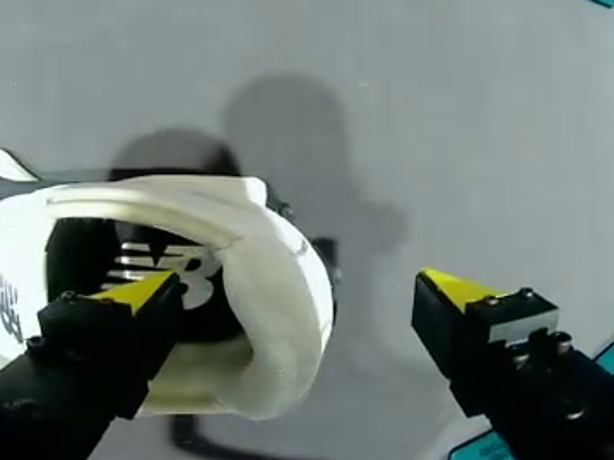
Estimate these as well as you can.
**Which object lies further away from the lens, pixel (277, 38) or the tongue at (14, 267)?
[A] the tongue at (14, 267) [B] pixel (277, 38)**
B

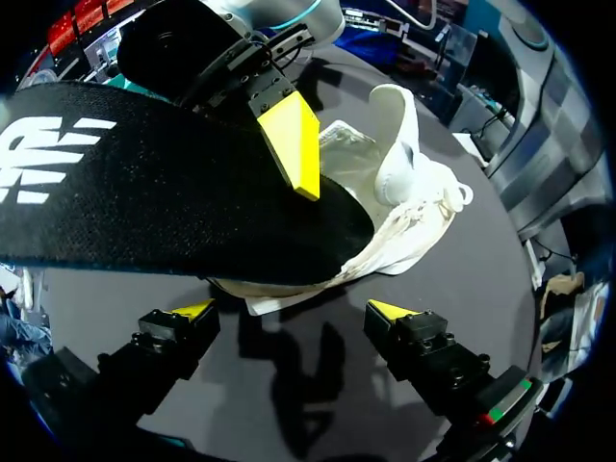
**Which object lies further away from the lens, pixel (324, 88) or pixel (452, 295)?
[A] pixel (324, 88) [B] pixel (452, 295)**
A

